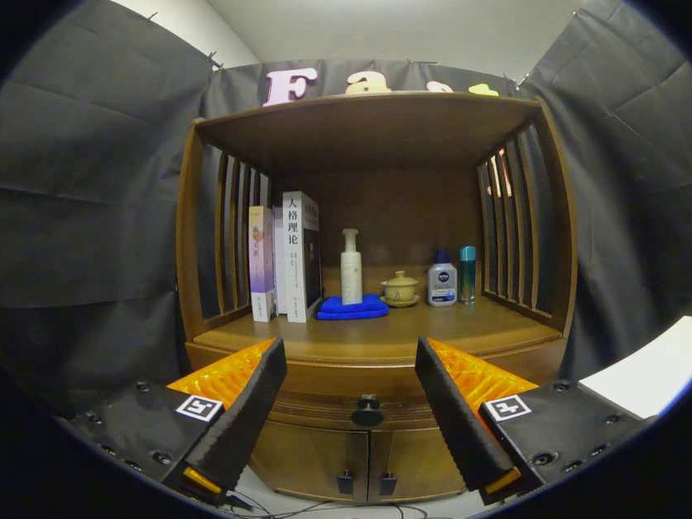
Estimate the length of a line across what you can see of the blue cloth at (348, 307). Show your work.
Physical size ≈ 12.4 cm
Endpoints: (319, 309), (386, 305)
Size in pixels = √((386 - 319)² + (309 - 305)²) = 67 px
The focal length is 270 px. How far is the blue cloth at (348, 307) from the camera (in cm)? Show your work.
Depth = focal length × physical size / size in pixels = 270 × 12.4 / 67 = 50.0 cm
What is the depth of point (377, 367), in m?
0.28
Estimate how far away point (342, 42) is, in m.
2.08
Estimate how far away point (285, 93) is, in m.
1.19
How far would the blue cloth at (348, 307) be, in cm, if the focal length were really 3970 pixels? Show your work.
Depth = focal length × physical size / size in pixels = 3970 × 12.4 / 67 = 734.7 cm
